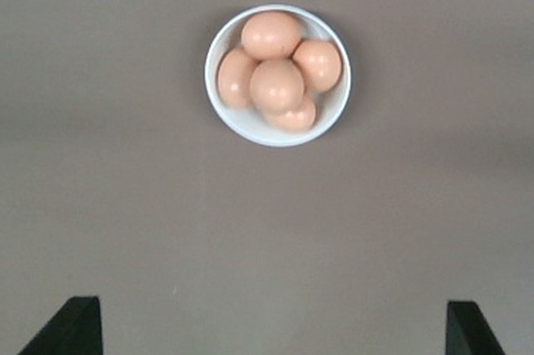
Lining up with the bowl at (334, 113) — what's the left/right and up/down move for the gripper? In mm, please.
28 millimetres right / 10 millimetres up

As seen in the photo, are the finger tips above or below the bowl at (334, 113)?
below

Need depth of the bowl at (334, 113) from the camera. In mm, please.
492 millimetres

